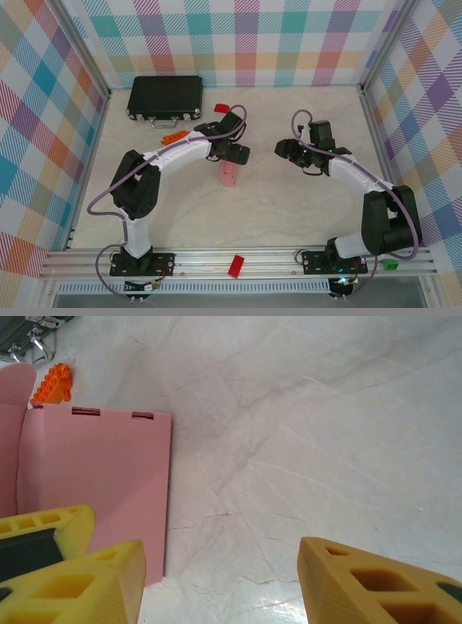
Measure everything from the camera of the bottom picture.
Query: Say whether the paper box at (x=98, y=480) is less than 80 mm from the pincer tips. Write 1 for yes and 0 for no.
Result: 0
